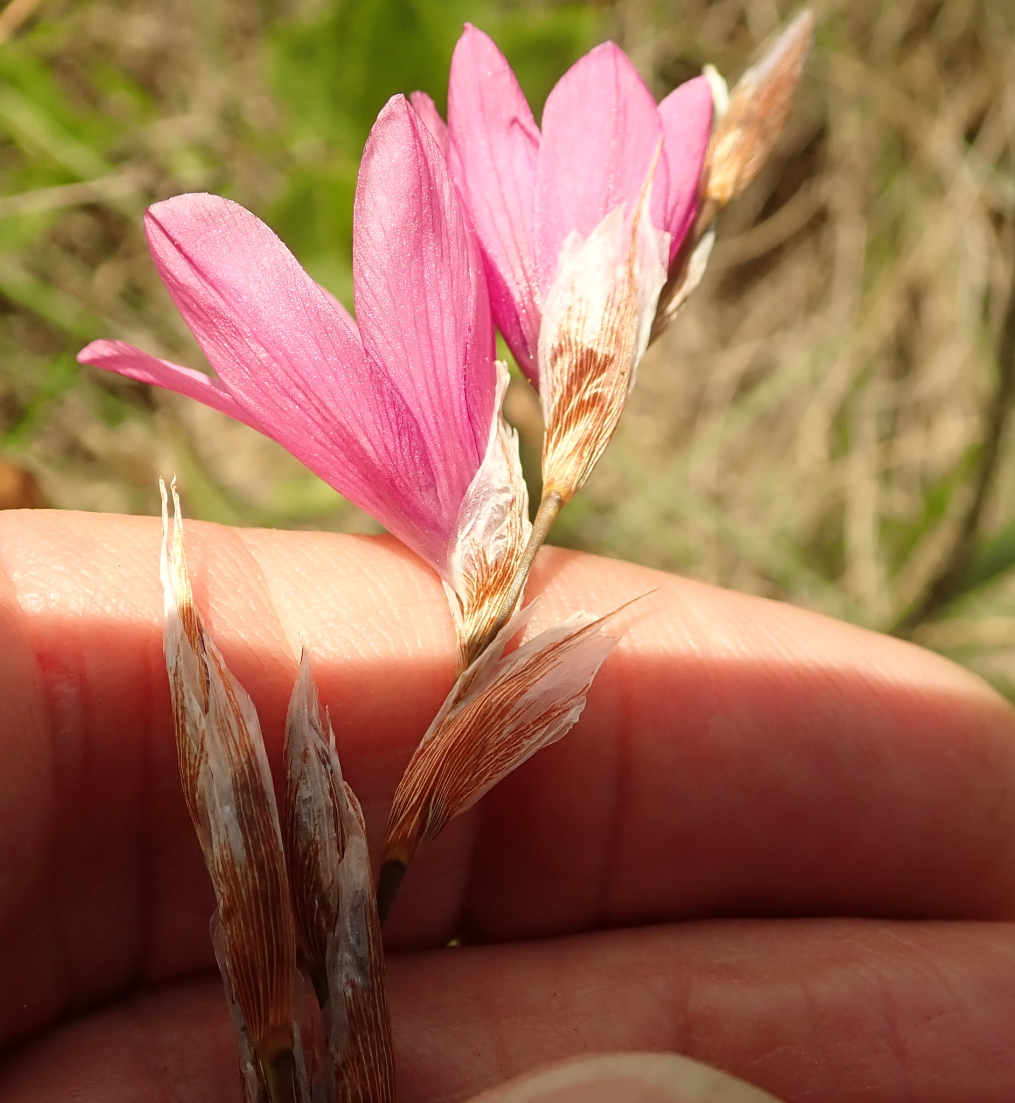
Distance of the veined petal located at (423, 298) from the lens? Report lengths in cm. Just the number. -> 6.9
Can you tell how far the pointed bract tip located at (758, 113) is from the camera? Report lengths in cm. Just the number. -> 7.7
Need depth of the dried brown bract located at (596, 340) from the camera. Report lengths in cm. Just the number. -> 7.1
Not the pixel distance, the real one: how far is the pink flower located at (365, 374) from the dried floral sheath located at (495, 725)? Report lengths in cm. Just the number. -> 1.7
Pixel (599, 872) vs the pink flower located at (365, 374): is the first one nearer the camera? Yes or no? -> no
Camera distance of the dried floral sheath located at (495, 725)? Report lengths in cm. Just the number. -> 7.0
